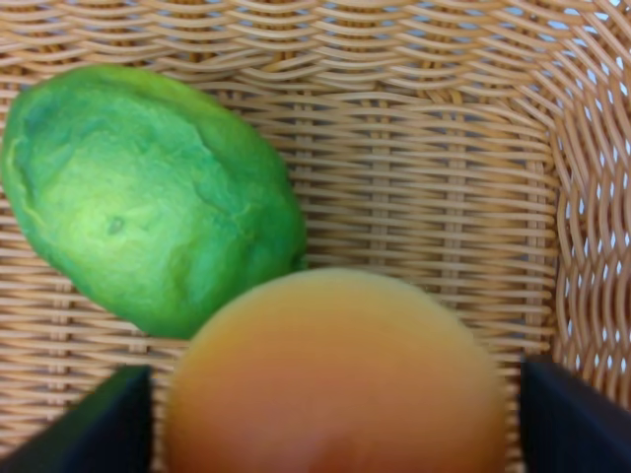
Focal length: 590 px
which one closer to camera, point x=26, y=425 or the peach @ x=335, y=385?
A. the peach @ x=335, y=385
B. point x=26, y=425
A
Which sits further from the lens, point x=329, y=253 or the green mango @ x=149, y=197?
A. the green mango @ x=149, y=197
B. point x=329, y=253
B
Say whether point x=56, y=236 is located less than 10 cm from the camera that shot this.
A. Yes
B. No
B
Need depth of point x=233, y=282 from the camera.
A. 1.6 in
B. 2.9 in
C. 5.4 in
C
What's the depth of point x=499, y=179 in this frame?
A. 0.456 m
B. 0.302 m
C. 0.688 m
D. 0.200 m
D
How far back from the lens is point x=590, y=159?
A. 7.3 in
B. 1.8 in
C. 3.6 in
A
